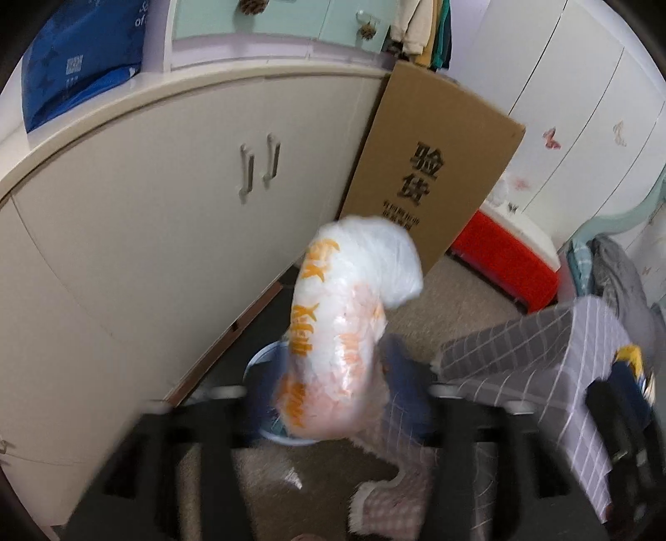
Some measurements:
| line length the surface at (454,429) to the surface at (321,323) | 7.2 centimetres |
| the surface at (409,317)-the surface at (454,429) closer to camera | the surface at (454,429) |
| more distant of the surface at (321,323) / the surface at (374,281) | the surface at (374,281) |
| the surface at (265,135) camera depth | 40.1 centimetres |
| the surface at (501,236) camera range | 106.9 centimetres |
